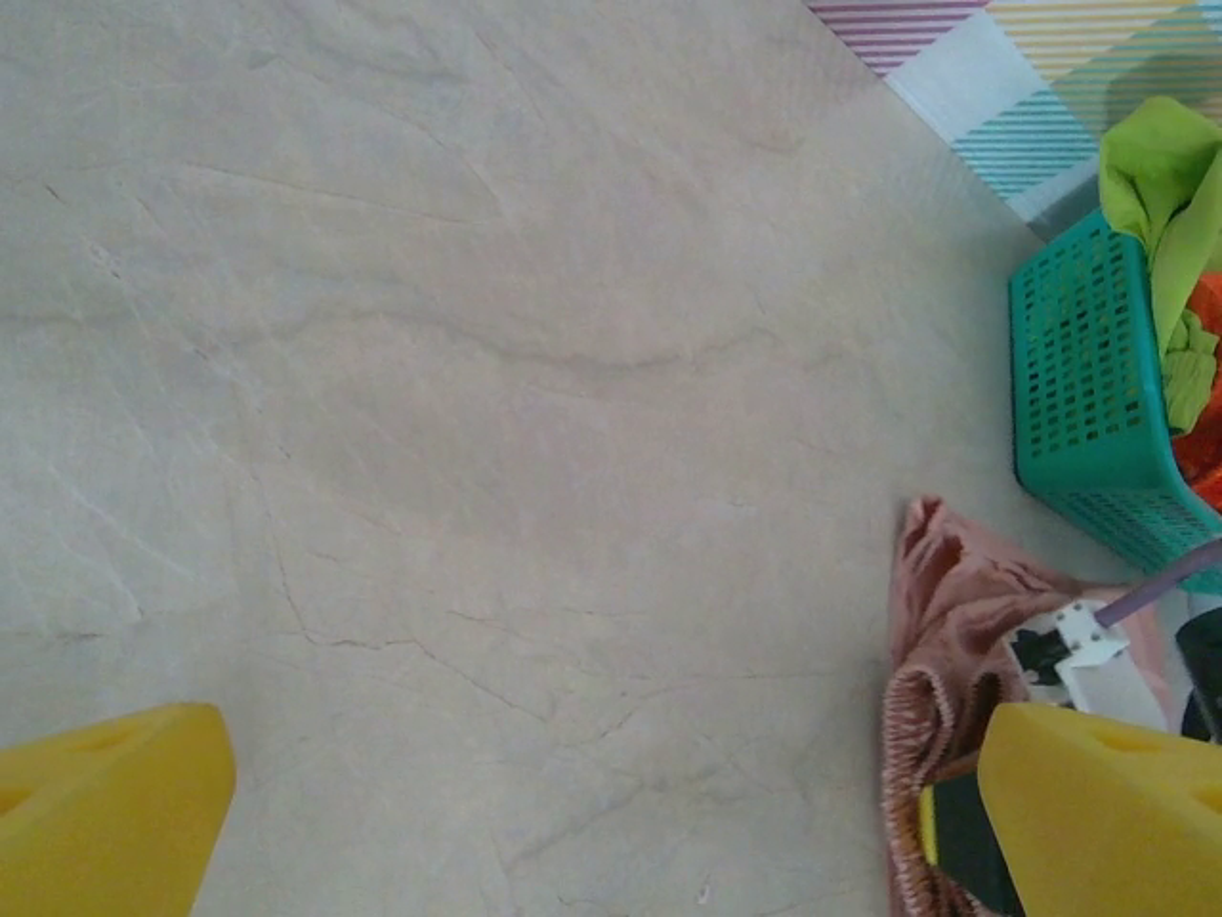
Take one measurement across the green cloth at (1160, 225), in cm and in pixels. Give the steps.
Physical size: about 16.3 cm
Edges: (1160, 98), (1160, 367)
Size in pixels = 367 - 98 = 269 px
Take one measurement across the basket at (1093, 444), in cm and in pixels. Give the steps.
Physical size: about 26.9 cm
Edges: (1046, 249), (1140, 568)
Size in pixels = sqrt((1140 - 1046)^2 + (568 - 249)^2) = 333 px
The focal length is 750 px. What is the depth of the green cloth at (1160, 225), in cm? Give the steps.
Distance = focal length * physical size / size in pixels = 750 * 16.3 / 269 = 45.4 cm
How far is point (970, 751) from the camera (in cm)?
37.2
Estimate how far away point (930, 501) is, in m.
0.454
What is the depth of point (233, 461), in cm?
23.3
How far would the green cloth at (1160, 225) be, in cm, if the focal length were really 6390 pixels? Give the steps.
Distance = focal length * physical size / size in pixels = 6390 * 16.3 / 269 = 387.2 cm
